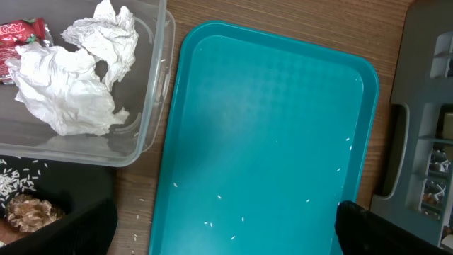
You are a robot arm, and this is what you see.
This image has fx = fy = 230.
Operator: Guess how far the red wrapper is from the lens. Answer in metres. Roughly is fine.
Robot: 0.24
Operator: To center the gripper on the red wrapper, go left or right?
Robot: left
